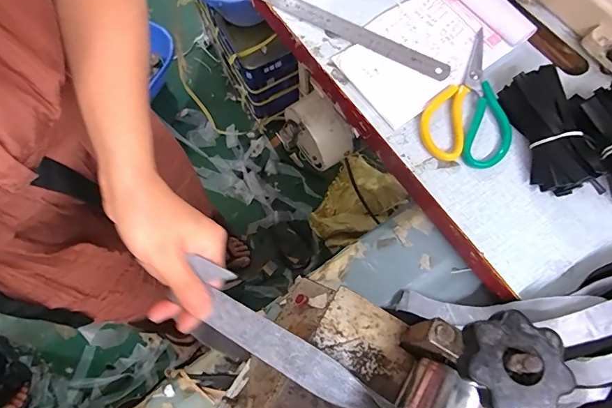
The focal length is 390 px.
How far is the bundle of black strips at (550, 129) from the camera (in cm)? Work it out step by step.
Edge pixels: (517, 74), (575, 189)
Physical span ≈ 14.6 cm
Span in the image = √((575 − 517)² + (189 − 74)²) = 129 px
Depth = focal length × physical span / span in the image = 390 × 14.6 / 129 = 44.1 cm
